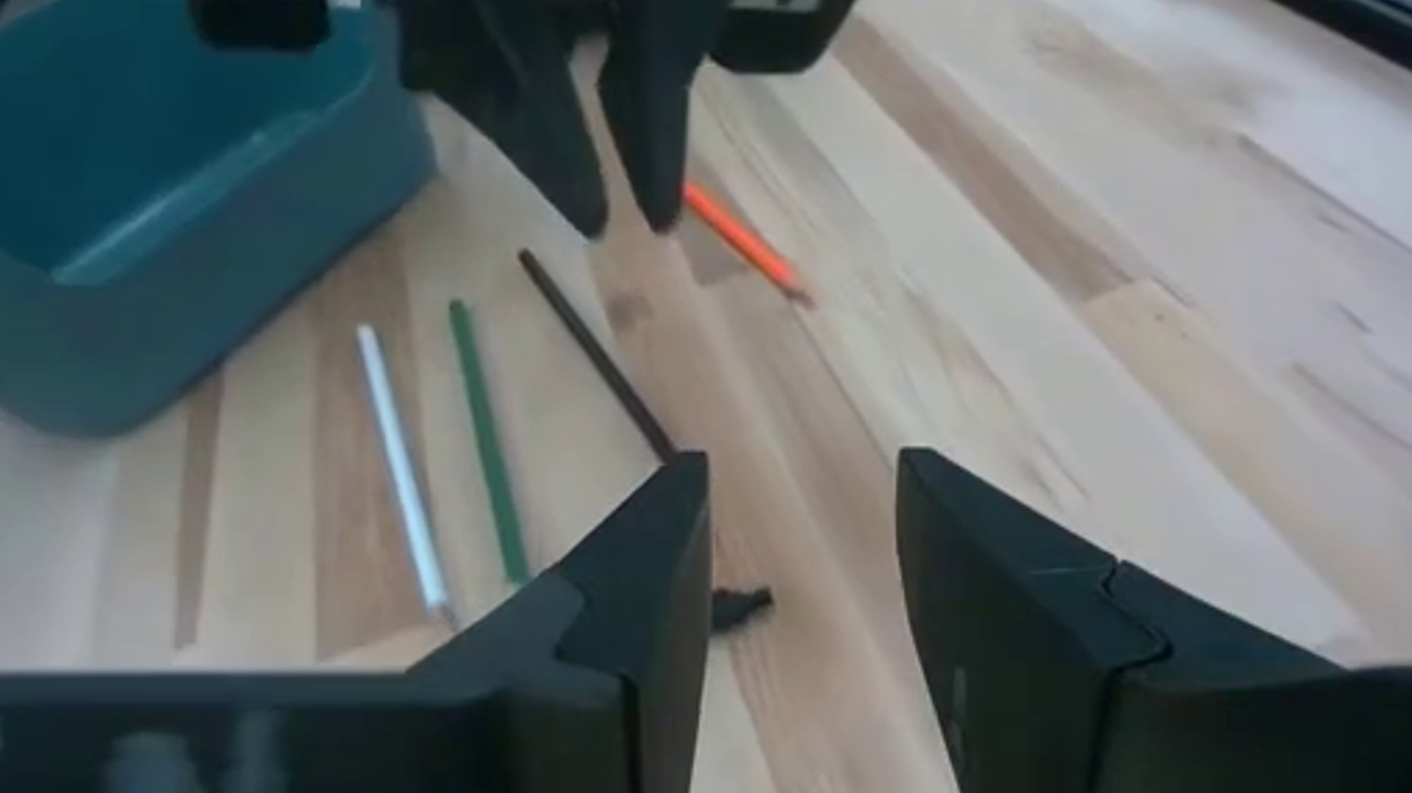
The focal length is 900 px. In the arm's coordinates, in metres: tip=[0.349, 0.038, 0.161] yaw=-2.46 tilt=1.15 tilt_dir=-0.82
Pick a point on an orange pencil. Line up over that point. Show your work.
Orange pencil: at (706, 209)
Where the gripper would land: below the image
Gap right in the image ≈ -0.044 m
Gap up in the image ≈ 0.288 m
Image right, in the arm's axes = (cos(yaw), sin(yaw)) = (cos(-2.46), sin(-2.46)) = (-0.777, -0.630)
Image up, in the arm's axes = (-sin(yaw), cos(yaw)) = (0.630, -0.777)
Move = gap right * image right + gap up * image up = -0.044 * (-0.777, -0.630) + 0.288 * (0.630, -0.777) = (0.216, -0.196) m
Goal = tip + move = (0.349, 0.038) + (0.216, -0.196) = (0.565, -0.158) m
Distance to move = sqrt(0.216^2 + (-0.196)^2) = 0.292 m
Lined up to begin with (within 0.02 m)? 0.292 >= 0.02, so no
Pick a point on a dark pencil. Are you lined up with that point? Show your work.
Dark pencil: at (620, 386)
Where the gripper would land: below the image
Gap right in the image ≈ -0.078 m
Gap up in the image ≈ 0.178 m
Image right, in the arm's axes = (cos(yaw), sin(yaw)) = (cos(-2.46), sin(-2.46)) = (-0.777, -0.630)
Image up, in the arm's axes = (-sin(yaw), cos(yaw)) = (0.630, -0.777)
Move = gap right * image right + gap up * image up = -0.078 * (-0.777, -0.630) + 0.178 * (0.630, -0.777) = (0.173, -0.089) m
Goal = tip + move = (0.349, 0.038) + (0.173, -0.089) = (0.522, -0.051) m
Distance to move = sqrt(0.173^2 + (-0.089)^2) = 0.195 m
Lined up (within 0.02 m)? 0.195 >= 0.02, so no
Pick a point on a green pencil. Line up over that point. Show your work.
Green pencil: at (497, 475)
Where the gripper would land: below the image
Gap right in the image ≈ -0.124 m
Gap up in the image ≈ 0.139 m
Image right, in the arm's axes = (cos(yaw), sin(yaw)) = (cos(-2.46), sin(-2.46)) = (-0.777, -0.630)
Image up, in the arm's axes = (-sin(yaw), cos(yaw)) = (0.630, -0.777)
Move = gap right * image right + gap up * image up = -0.124 * (-0.777, -0.630) + 0.139 * (0.630, -0.777) = (0.184, -0.030) m
Goal = tip + move = (0.349, 0.038) + (0.184, -0.030) = (0.533, 0.008) m
Distance to move = sqrt(0.184^2 + (-0.030)^2) = 0.186 m
Lined up to begin with (within 0.02 m)? 0.186 >= 0.02, so no
